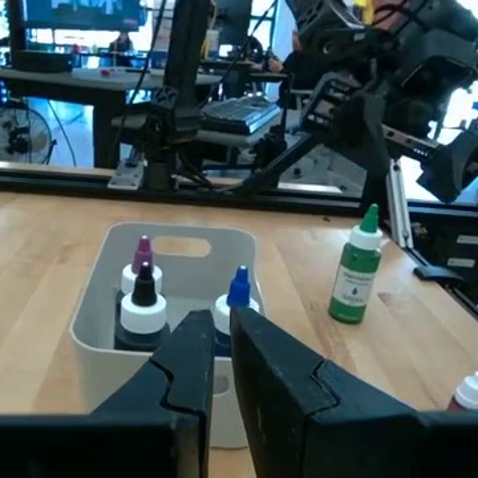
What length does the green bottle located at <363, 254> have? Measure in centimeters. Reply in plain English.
11.9 centimetres.
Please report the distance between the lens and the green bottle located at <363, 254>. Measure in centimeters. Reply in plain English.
40.6 centimetres, roughly.
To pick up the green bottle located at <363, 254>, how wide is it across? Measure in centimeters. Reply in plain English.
roughly 3.3 centimetres
